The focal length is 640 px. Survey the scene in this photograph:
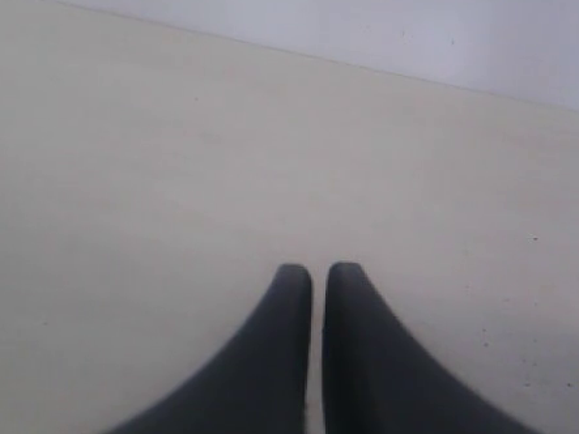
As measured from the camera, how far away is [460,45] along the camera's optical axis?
0.622 metres

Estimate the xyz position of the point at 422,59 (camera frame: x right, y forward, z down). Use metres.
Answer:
(0.135, 0.636, -0.160)

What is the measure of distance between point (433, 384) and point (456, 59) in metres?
0.603

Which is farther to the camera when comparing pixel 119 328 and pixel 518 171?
pixel 518 171

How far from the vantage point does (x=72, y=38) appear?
1.859 feet

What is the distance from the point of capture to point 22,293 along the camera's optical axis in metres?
0.322

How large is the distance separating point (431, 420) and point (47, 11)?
0.627m

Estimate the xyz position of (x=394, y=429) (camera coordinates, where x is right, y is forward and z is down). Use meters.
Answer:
(0.010, 0.065, 0.021)

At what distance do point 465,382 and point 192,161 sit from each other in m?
0.230

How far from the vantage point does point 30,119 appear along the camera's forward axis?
1.483ft

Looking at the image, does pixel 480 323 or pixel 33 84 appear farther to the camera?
pixel 33 84

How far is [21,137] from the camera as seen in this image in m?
0.432

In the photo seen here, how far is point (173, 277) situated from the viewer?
34.7 cm

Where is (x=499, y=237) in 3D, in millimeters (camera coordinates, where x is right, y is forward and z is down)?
(141, 428, 14)

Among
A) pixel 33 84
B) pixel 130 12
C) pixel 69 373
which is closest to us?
pixel 69 373

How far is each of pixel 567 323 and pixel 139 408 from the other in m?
0.239

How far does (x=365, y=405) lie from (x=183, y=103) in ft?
1.515

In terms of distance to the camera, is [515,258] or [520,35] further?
[520,35]

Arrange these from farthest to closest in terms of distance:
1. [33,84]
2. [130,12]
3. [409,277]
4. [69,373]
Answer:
1. [130,12]
2. [33,84]
3. [409,277]
4. [69,373]

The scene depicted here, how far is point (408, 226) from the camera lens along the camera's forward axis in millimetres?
421

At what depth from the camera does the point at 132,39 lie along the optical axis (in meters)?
0.589

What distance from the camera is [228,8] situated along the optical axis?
0.627 metres

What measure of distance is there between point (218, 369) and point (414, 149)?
1.482 feet
